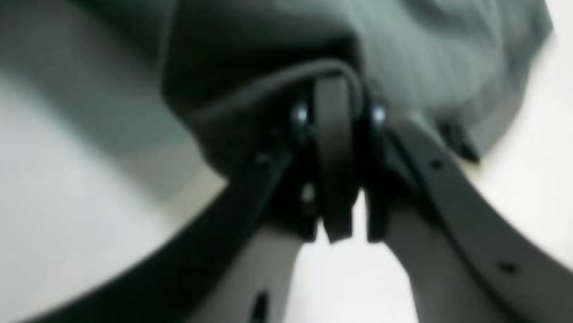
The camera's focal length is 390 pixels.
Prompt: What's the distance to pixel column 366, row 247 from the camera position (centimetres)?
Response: 23.3 cm

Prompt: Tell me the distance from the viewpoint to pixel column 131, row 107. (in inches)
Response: 7.7 in

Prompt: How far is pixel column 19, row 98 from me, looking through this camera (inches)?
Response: 7.3 in

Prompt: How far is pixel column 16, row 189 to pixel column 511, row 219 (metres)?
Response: 0.287 m

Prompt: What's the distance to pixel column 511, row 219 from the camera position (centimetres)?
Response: 26.6 cm

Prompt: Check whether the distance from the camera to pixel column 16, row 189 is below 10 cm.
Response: no

